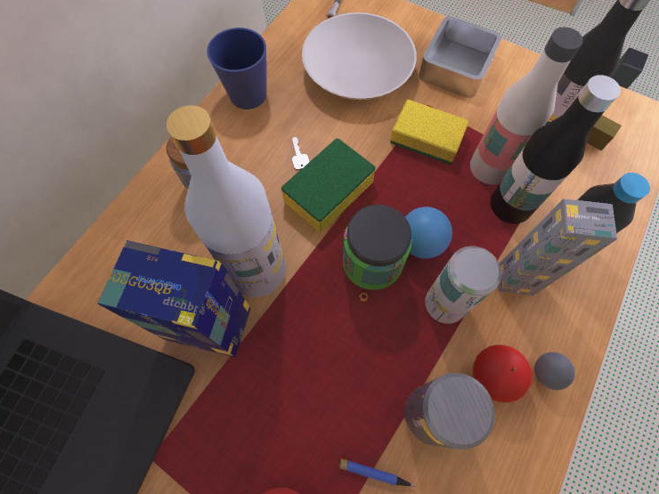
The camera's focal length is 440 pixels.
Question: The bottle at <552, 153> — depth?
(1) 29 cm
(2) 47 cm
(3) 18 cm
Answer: (2)

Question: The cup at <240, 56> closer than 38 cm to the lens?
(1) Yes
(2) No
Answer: (2)

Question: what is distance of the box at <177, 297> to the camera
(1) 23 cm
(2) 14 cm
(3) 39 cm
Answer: (3)

